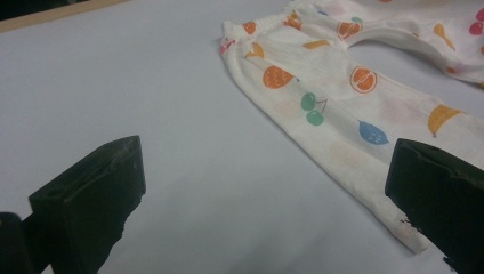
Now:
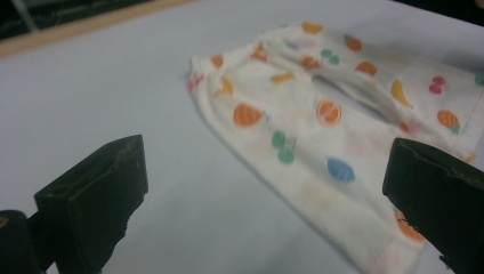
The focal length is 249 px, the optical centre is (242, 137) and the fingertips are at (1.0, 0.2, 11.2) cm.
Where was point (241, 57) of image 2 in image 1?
[274, 24]
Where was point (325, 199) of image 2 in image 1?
[355, 159]
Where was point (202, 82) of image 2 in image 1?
[233, 47]
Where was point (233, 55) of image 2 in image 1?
[265, 22]
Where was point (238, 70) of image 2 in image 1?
[270, 36]
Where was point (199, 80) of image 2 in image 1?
[230, 45]
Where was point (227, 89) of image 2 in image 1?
[258, 53]
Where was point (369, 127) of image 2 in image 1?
[407, 95]
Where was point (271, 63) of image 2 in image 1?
[304, 30]
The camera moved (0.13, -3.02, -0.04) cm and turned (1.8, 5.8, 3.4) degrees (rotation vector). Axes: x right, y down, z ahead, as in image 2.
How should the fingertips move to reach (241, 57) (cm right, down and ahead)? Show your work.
Same point in image 1: (274, 24)
Lens distortion: small
With the camera's turn undone = (274, 24) rotated by (-1.8, -5.8, -3.4) degrees = (242, 33)
Shift in y = 33 - 57 = -24 px
Pixels from centre = 33 - 137 = -104 px
Depth = (focal length * move down - pixels from centre * move ahead) / shift = (249 * (-3.02) - (-104) * (-0.04)) / (-24) = (-751.98 - 4.16) / (-24) = -756.14 / (-24) = 31.5 cm
Right of the camera = (x - centre x) * depth / focal length = (241 - 242) * 31.5 / 249 = -0.1 cm
Down from the camera = (y - centre y) * depth / focal length = (57 - 137) * 31.5 / 249 = -10.1 cm
Offset = (right, down, depth) - fingertips = (-0.1, -10.1, 31.5) - (1.0, 0.2, 11.2) = (-1.1, -10.3, 20.3) cm
Between the fingers? no
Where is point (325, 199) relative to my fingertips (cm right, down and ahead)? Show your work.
Same point in image 1: (355, 159)
Lens distortion: small
With the camera's turn undone = (355, 159) rotated by (-1.8, -5.8, -3.4) degrees = (327, 160)
Shift in y = 160 - 199 = -39 px
Pixels from centre = 160 - 137 = 23 px
Depth = (focal length * move down - pixels from centre * move ahead) / shift = (249 * (-3.02) - 23 * (-0.04)) / (-39) = (-751.98 - (-0.92)) / (-39) = -751.06 / (-39) = 19.3 cm
Right of the camera = (x - centre x) * depth / focal length = (325 - 242) * 19.3 / 249 = 6.4 cm
Down from the camera = (y - centre y) * depth / focal length = (199 - 137) * 19.3 / 249 = 4.8 cm
Offset = (right, down, depth) - fingertips = (6.4, 4.8, 19.3) - (1.0, 0.2, 11.2) = (5.4, 4.6, 8.1) cm
Between the fingers? no
